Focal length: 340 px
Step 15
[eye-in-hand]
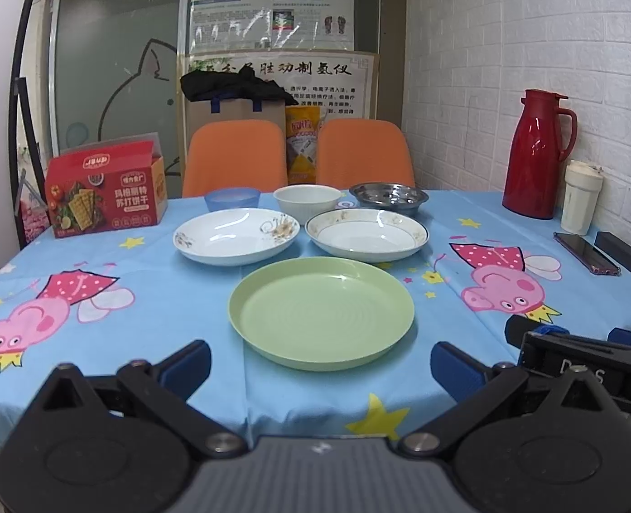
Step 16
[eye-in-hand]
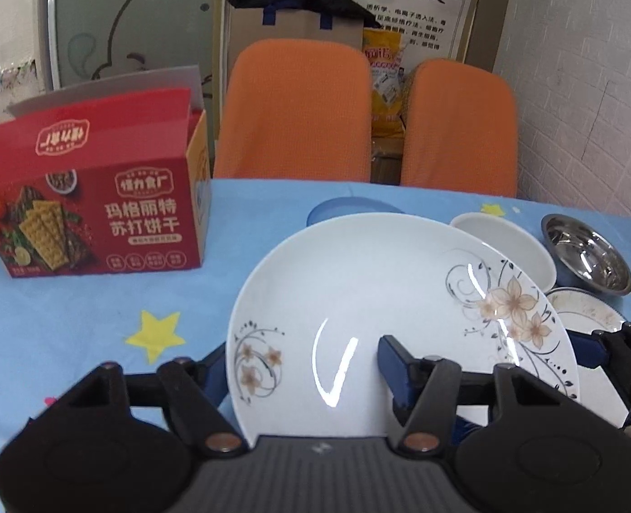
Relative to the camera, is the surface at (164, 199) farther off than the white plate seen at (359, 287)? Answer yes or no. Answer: Yes
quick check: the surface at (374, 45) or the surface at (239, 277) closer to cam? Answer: surface at (239, 277)
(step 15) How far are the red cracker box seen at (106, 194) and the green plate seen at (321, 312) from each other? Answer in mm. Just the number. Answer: 450
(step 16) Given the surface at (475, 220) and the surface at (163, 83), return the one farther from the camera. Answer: surface at (475, 220)
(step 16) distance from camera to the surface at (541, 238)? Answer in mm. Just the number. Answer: 382
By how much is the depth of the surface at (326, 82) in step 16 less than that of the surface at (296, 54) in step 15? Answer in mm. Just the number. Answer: 662
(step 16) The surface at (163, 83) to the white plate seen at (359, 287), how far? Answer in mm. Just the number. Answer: 240
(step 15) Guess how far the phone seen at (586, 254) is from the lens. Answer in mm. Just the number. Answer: 459
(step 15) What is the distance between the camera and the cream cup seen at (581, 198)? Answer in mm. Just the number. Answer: 524
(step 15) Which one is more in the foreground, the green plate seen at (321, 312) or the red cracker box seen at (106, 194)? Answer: green plate
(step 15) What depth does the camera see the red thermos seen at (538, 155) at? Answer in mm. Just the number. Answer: 598
